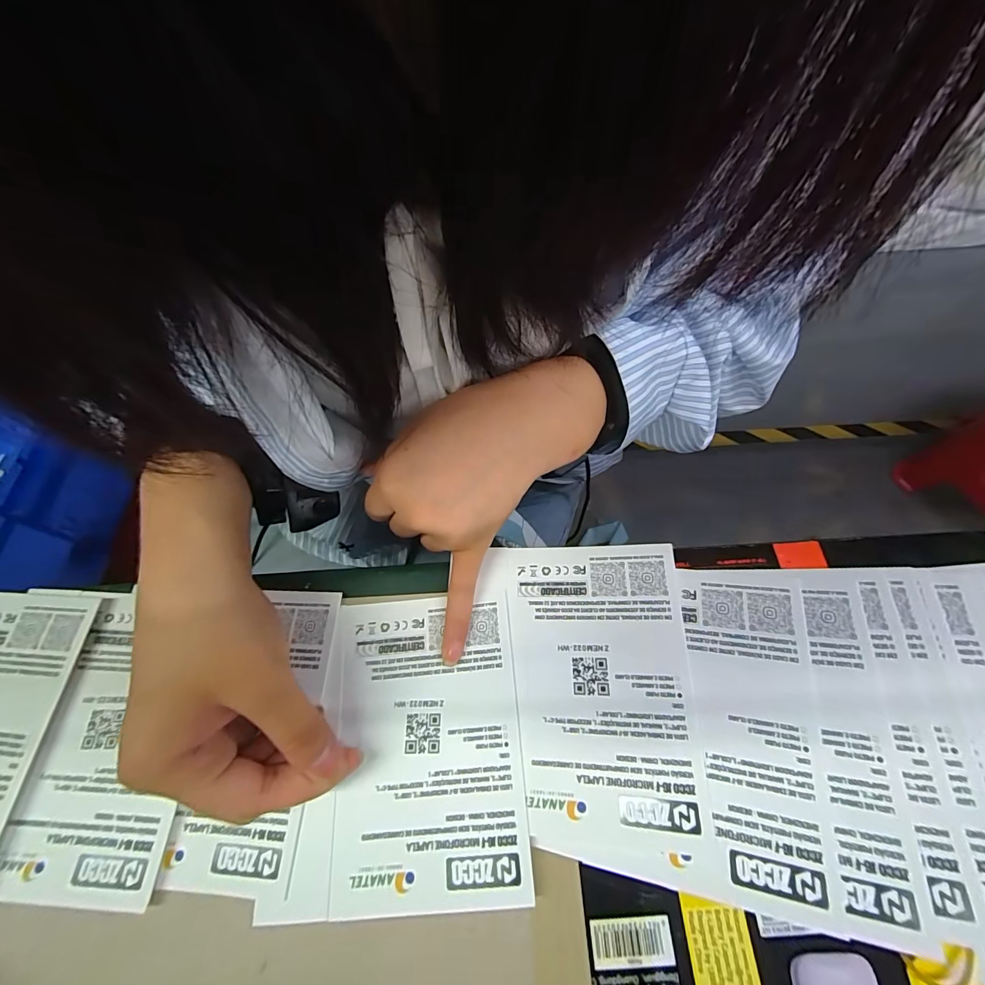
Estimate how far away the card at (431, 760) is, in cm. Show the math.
Edge pixels: (410, 600), (433, 913)
Physical size ≈ 14.0 cm
Size in pixels = √((433 - 410)² + (913 - 600)²) = 314 px
Focal length ≈ 420 px
Depth = focal length · physical size / size in pixels = 420 · 14.0 / 314 = 18.7 cm
